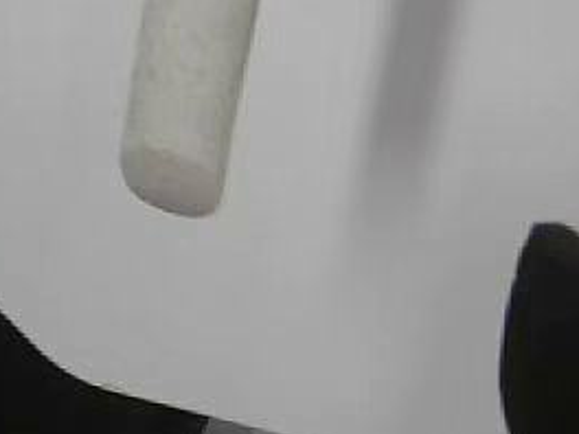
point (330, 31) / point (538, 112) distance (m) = 0.066
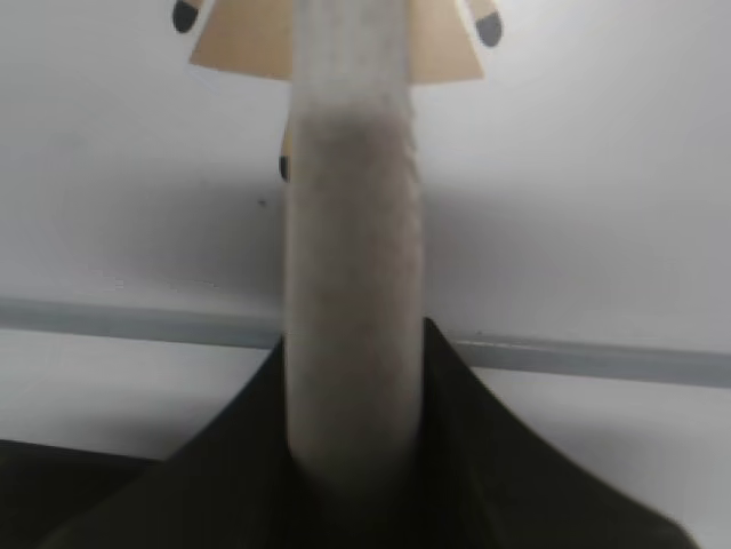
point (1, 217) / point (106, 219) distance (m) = 0.027
